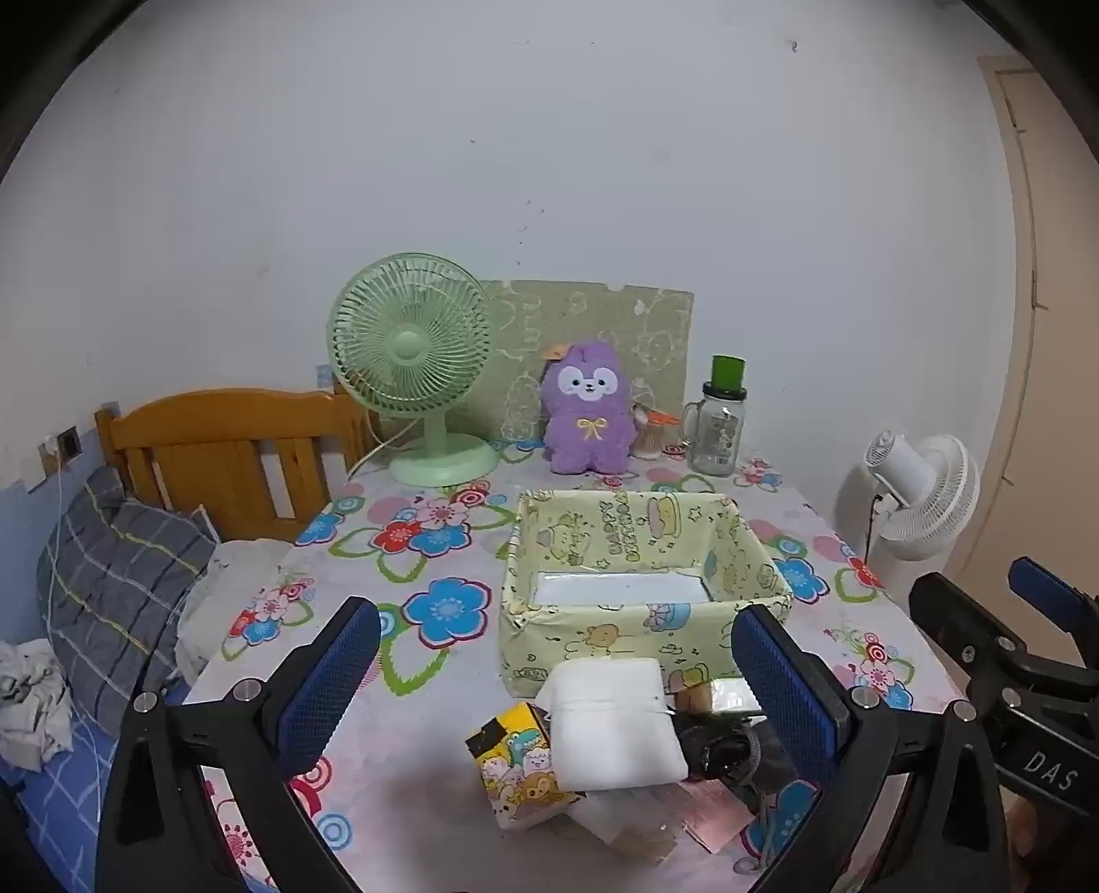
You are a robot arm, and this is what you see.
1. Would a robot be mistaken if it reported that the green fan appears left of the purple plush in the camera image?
No
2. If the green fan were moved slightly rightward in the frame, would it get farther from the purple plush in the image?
No
